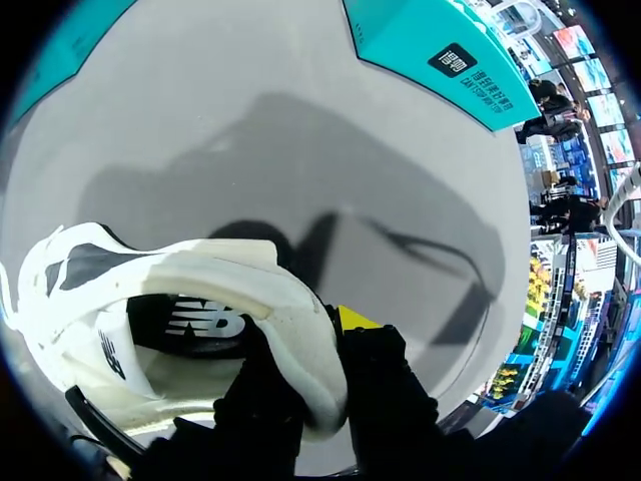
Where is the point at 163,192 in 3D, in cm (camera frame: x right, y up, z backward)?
(-12.6, 3.0, -12.9)

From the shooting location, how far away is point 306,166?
17.2cm

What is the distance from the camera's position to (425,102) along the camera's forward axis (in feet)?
0.78

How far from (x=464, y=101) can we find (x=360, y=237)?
31.2cm

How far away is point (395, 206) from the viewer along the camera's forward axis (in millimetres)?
204

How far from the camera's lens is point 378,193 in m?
0.20

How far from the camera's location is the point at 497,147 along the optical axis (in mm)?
330

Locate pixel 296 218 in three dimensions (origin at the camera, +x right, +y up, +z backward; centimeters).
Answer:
(-2.3, 1.0, -16.8)

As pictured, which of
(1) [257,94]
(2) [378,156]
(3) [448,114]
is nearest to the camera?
(1) [257,94]

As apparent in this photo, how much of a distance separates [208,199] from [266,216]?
0.05m

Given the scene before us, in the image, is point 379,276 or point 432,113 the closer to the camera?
point 379,276

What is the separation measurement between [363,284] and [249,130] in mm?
167

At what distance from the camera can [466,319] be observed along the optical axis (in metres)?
0.25

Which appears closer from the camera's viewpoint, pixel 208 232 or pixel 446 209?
pixel 208 232

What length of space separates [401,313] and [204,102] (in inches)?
11.06

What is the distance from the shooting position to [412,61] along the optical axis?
0.19 metres

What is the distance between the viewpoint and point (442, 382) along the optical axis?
23.8cm
